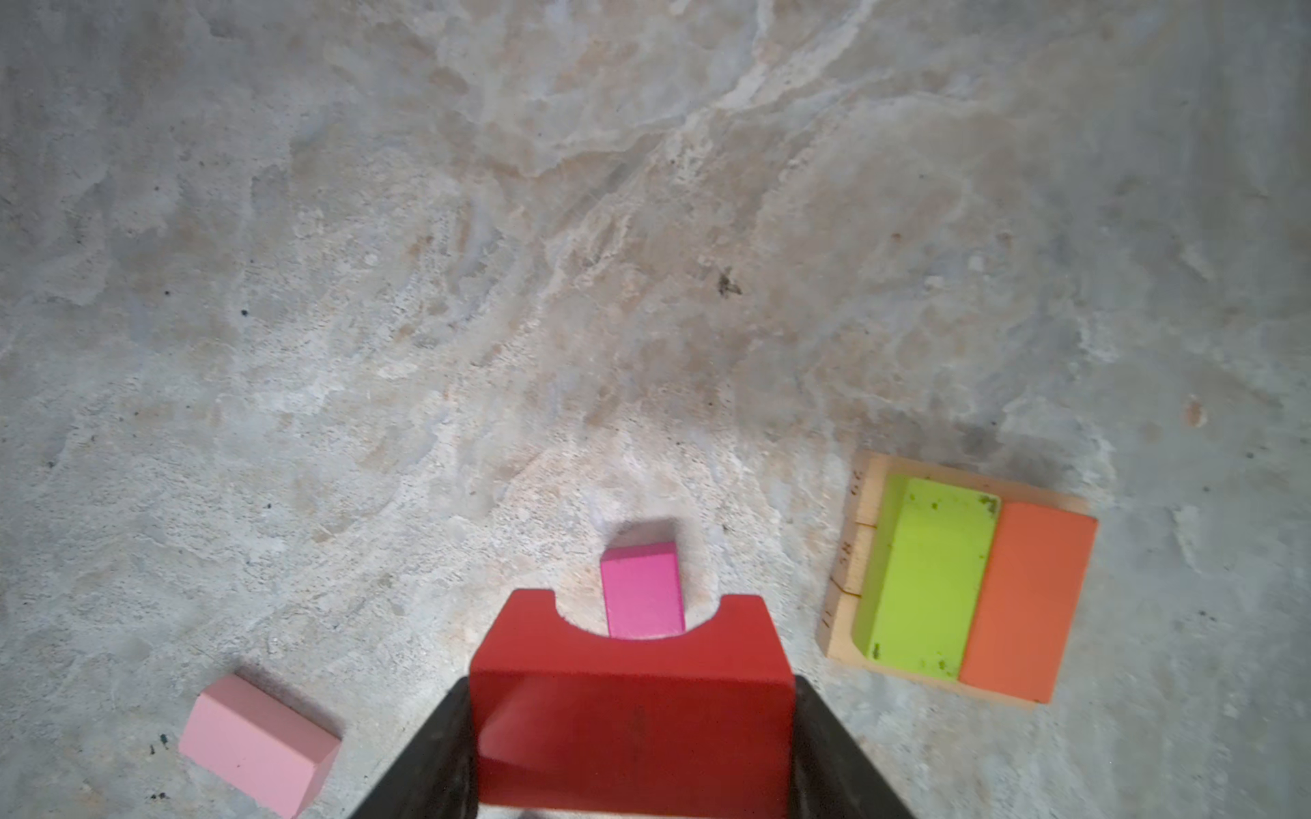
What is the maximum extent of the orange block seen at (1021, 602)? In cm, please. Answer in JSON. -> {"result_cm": 5.9}
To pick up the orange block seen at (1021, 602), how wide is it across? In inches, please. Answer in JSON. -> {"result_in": 1.2}
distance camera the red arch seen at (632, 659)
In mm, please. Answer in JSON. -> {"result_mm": 88}
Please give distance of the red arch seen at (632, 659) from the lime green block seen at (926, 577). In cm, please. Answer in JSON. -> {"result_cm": 11.5}
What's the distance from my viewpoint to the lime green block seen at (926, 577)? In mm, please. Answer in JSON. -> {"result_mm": 151}
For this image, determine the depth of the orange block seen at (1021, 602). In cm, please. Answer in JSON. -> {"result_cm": 14.8}
